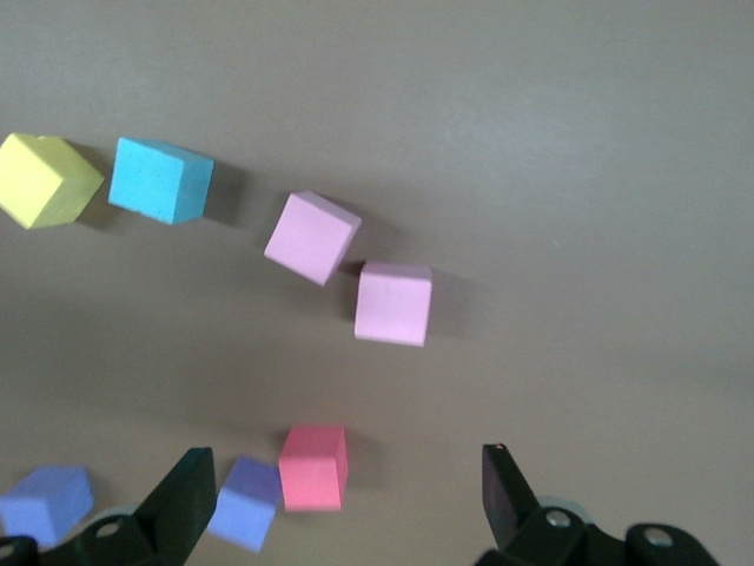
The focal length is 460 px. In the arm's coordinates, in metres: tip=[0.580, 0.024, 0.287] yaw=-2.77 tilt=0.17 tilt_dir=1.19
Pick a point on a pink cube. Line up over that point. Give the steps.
Pink cube: pixel (394, 300)
Spot straight below the gripper: (397, 286)
Gap right in the image ≈ -0.002 m
Gap up in the image ≈ -0.012 m
Image right, in the arm's axes = (cos(yaw), sin(yaw)) = (cos(-2.77), sin(-2.77)) = (-0.932, -0.363)
Image up, in the arm's axes = (-sin(yaw), cos(yaw)) = (0.363, -0.932)
Move = gap right × image right + gap up × image up = -0.002 × (-0.932, -0.363) + (-0.012) × (0.363, -0.932) = (-0.002, 0.012) m
New position = tip + move = (0.580, 0.024) + (-0.002, 0.012) = (0.578, 0.036) m
Length of the move = √((-0.002)² + 0.012²) = 0.012 m
Lined up to begin with (within 0.02 m)? 0.012 < 0.02, so yes
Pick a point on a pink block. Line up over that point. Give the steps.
Pink block: pixel (312, 235)
Spot straight below the gripper: (397, 286)
Gap right in the image ≈ -0.071 m
Gap up in the image ≈ 0.046 m
Image right, in the arm's axes = (cos(yaw), sin(yaw)) = (cos(-2.77), sin(-2.77)) = (-0.932, -0.363)
Image up, in the arm's axes = (-sin(yaw), cos(yaw)) = (0.363, -0.932)
Move = gap right × image right + gap up × image up = -0.071 × (-0.932, -0.363) + 0.046 × (0.363, -0.932) = (0.083, -0.017) m
New position = tip + move = (0.580, 0.024) + (0.083, -0.017) = (0.663, 0.007) m
Length of the move = √(0.083² + (-0.017)²) = 0.085 m
Lined up to begin with (within 0.02 m)? 0.085 ≥ 0.02, so no
